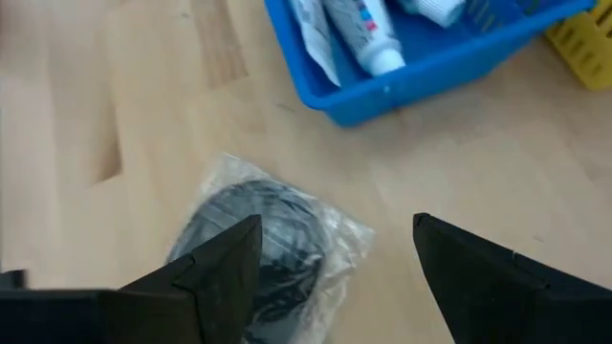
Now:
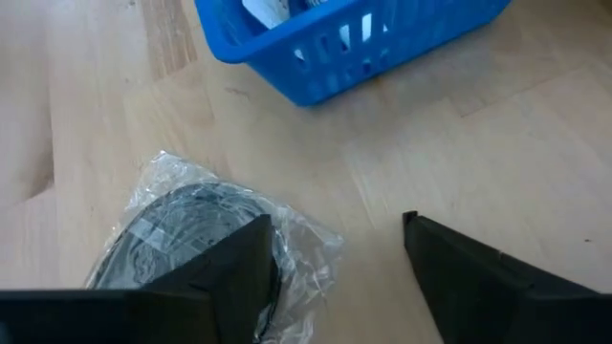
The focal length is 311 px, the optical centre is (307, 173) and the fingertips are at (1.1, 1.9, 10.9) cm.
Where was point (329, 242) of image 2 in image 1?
[358, 231]
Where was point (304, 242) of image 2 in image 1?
[341, 230]
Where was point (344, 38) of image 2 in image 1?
[385, 91]
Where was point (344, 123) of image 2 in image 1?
[371, 141]
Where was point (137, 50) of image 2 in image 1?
[193, 60]
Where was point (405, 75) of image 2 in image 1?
[420, 108]
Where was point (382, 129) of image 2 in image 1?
[399, 148]
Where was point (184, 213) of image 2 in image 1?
[246, 202]
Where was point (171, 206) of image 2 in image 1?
[235, 196]
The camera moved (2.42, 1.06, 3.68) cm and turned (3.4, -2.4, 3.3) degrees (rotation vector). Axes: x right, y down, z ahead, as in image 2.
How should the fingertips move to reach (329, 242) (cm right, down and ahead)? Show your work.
Match in image 1: (358, 231)
Lens distortion: small
With the camera's turn undone = (358, 231) rotated by (-3.4, 2.4, -3.3) degrees = (376, 247)
Disparity in x = 376 − 329 = 47 px
Pixels from centre = 376 − 307 = 69 px
Depth = (focal length × move right − pixels from centre × move ahead) ÷ disparity = (311 × 2.42 − 69 × 3.68) ÷ 47 = (752.62 − 253.92) ÷ 47 = 498.7 ÷ 47 = 10.6 cm
Right of the camera = (x − centre x) × depth ÷ focal length = (329 − 307) × 10.6 ÷ 311 = 0.7 cm
Down from the camera = (y − centre y) × depth ÷ focal length = (242 − 173) × 10.6 ÷ 311 = 2.4 cm
Offset = (right, down, depth) − fingertips = (0.7, 2.4, 10.6) − (1.1, 1.9, 10.9) = (-0.4, 0.5, -0.3) cm
Would the fingertips close on that exact spot? yes
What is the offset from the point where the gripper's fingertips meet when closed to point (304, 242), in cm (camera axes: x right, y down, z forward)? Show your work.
Match in image 1: (341, 230)
Lens distortion: small
With the camera's turn undone = (341, 230) rotated by (-3.4, 2.4, -3.3) degrees = (359, 247)
Disparity in x = 359 − 304 = 55 px
Pixels from centre = 359 − 307 = 52 px
Depth = (focal length × move right − pixels from centre × move ahead) ÷ disparity = (311 × 2.42 − 52 × 3.68) ÷ 55 = (752.62 − 191.36) ÷ 55 = 561.26 ÷ 55 = 10.2 cm
Right of the camera = (x − centre x) × depth ÷ focal length = (304 − 307) × 10.2 ÷ 311 = -0.1 cm
Down from the camera = (y − centre y) × depth ÷ focal length = (242 − 173) × 10.2 ÷ 311 = 2.3 cm
Offset = (right, down, depth) − fingertips = (-0.1, 2.3, 10.2) − (1.1, 1.9, 10.9) = (-1.2, 0.4, -0.7) cm
Would the fingertips close on that exact spot? yes
